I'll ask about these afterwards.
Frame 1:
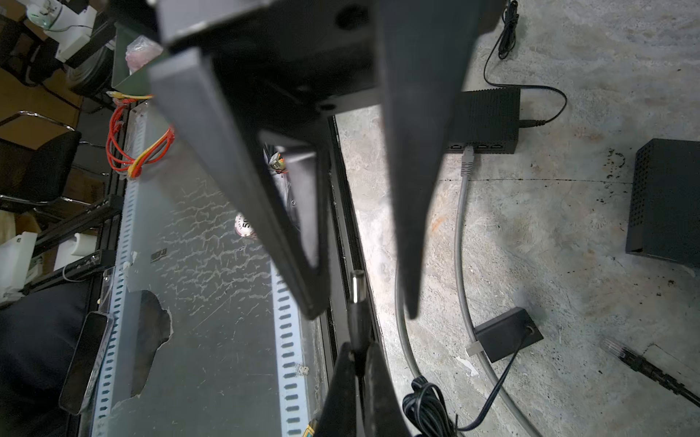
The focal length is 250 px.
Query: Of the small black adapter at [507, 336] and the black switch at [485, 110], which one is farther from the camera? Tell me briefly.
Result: Looks like the black switch.
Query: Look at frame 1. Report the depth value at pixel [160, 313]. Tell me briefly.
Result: Approximately 41.9 cm.
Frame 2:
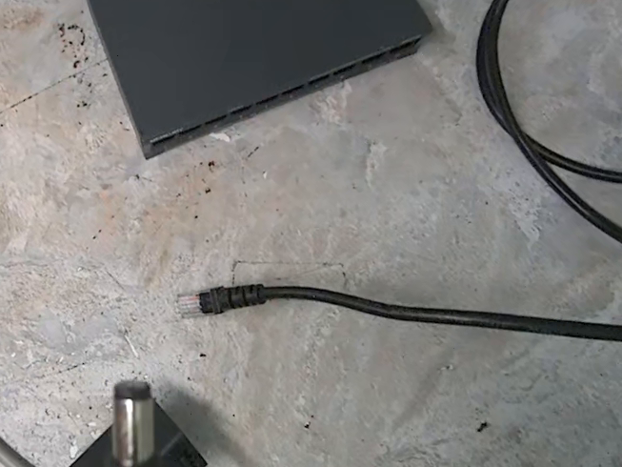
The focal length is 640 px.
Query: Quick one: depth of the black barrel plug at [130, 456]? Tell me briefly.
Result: Roughly 8.5 cm from the viewpoint.
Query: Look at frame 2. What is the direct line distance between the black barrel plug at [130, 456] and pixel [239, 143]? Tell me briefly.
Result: Somewhere around 27.6 cm.
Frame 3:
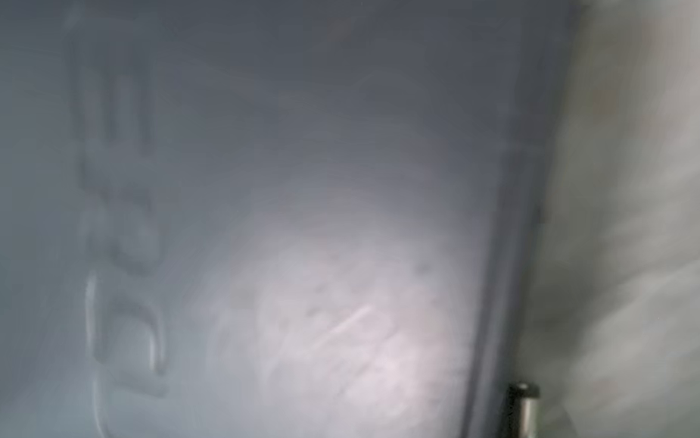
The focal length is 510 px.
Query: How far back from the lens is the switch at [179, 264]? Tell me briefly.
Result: I'd say 9.5 cm.
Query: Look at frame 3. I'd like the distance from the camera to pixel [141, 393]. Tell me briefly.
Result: Roughly 10.4 cm.
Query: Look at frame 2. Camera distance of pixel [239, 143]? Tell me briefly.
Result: I'd say 35.0 cm.
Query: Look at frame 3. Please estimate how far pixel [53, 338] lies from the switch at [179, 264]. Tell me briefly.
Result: Somewhere around 3.1 cm.
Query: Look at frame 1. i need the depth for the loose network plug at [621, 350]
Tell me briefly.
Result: The loose network plug at [621, 350] sits about 20.6 cm away.
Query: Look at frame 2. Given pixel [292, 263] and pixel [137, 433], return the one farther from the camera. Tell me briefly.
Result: Pixel [292, 263] sits farther back.
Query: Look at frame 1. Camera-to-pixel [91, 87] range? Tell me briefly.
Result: Pixel [91, 87] sits about 117.7 cm away.
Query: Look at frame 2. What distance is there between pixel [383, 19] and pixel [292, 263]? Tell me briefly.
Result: It comes to 12.9 cm.
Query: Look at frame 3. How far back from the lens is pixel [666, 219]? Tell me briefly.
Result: About 6.9 cm from the camera.
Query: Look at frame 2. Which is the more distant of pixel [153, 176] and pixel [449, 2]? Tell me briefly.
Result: The more distant is pixel [449, 2].
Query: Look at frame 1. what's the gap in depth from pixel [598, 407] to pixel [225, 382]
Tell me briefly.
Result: Something like 13.0 cm.
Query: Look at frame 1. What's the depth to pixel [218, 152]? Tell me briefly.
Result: That's 6.3 cm.
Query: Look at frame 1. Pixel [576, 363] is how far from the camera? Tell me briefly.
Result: It's about 22.2 cm away.
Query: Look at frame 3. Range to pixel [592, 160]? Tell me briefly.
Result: Around 7.2 cm.
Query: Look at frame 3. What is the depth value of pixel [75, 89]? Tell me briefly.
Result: That's 9.7 cm.
